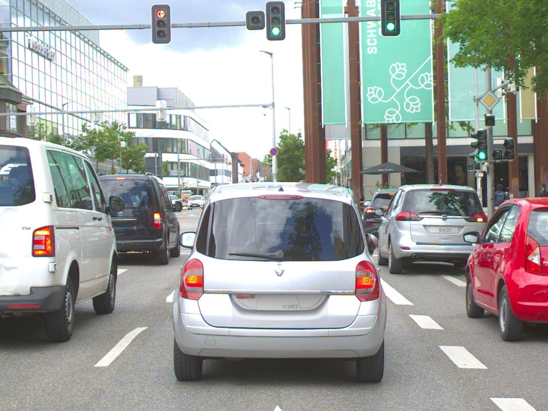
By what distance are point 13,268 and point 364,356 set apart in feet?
12.5

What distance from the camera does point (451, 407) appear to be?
9.07 meters

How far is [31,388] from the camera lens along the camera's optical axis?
9.66 metres

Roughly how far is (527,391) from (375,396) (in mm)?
1180

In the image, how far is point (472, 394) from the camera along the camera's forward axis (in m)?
9.44

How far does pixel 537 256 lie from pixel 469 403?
3.22 m

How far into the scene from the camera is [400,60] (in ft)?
210

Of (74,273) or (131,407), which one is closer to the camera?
(131,407)

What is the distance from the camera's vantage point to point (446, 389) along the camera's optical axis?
9693mm

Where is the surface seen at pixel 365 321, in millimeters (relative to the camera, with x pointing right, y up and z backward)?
(669, -844, -9340)

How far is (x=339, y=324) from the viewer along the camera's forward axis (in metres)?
9.28

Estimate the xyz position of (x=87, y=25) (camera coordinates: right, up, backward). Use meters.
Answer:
(-4.98, 4.78, -34.25)

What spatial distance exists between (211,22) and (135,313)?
19.6 meters

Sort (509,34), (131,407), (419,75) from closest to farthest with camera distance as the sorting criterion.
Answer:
(131,407)
(509,34)
(419,75)

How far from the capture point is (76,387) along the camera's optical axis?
976cm

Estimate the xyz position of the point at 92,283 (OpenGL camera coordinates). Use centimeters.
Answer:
(-186, -80, -1313)

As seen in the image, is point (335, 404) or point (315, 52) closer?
point (335, 404)

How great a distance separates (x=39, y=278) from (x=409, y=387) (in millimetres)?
3667

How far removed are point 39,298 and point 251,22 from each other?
76.6ft

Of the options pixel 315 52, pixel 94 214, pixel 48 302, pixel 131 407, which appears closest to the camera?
pixel 131 407

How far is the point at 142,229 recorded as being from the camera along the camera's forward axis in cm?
2543

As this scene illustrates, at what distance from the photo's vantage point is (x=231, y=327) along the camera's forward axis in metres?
9.29

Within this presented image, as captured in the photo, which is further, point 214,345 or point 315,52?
point 315,52
